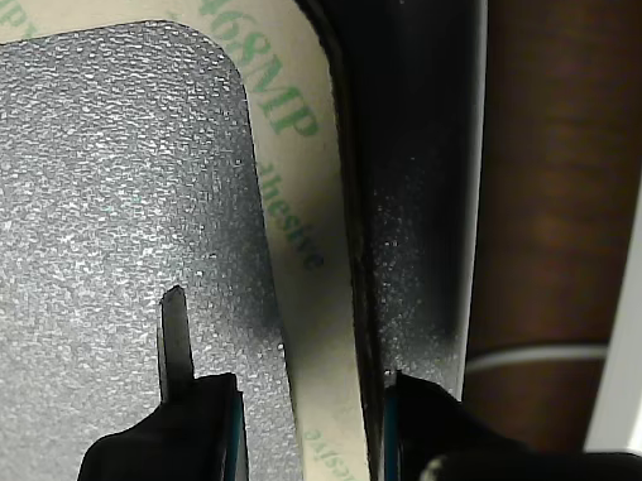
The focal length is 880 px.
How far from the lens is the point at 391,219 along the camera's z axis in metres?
0.128

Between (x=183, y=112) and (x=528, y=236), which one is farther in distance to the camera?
(x=528, y=236)

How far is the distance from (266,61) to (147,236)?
0.125ft

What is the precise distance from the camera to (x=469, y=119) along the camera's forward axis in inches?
4.79

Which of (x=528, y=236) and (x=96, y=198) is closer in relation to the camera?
(x=96, y=198)

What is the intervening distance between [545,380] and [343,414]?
34.8 centimetres

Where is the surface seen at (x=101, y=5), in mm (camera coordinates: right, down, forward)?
(-27, -29, 101)

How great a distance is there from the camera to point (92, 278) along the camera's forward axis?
0.437 ft

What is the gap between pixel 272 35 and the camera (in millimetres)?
103

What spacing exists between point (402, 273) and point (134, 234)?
0.041 meters

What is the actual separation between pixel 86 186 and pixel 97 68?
0.019 metres

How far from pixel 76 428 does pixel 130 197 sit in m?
0.049

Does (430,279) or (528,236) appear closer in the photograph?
(430,279)

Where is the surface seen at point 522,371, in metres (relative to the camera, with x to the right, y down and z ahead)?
(0.107, 0.070, 0.451)

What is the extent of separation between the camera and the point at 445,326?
137mm

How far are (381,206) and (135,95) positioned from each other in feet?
0.127

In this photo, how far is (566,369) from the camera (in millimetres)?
450

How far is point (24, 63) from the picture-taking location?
116 millimetres

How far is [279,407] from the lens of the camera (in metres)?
0.145

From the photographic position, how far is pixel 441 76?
0.387 ft

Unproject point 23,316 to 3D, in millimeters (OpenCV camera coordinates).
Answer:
(-49, 13, 137)
